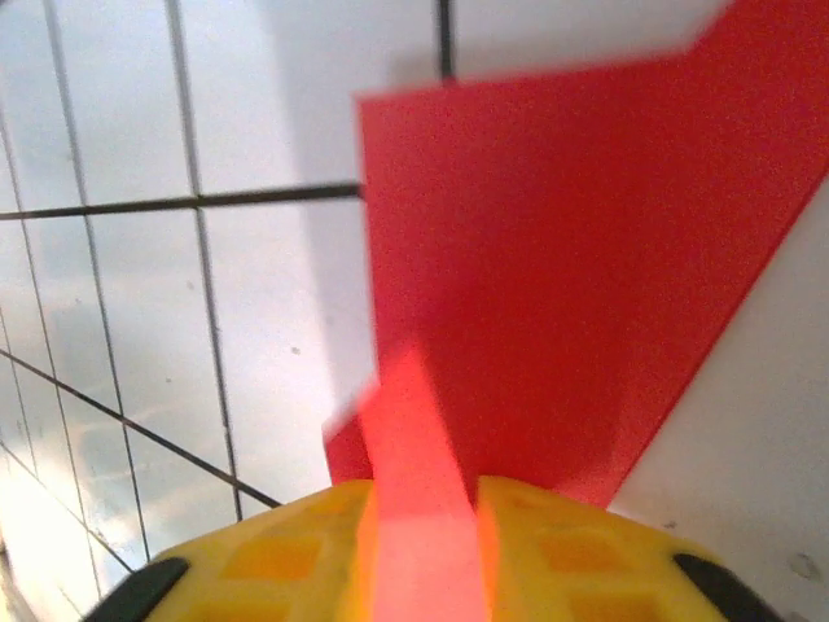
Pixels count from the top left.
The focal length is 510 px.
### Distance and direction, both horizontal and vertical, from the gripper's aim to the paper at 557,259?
2 centimetres right, 4 centimetres up

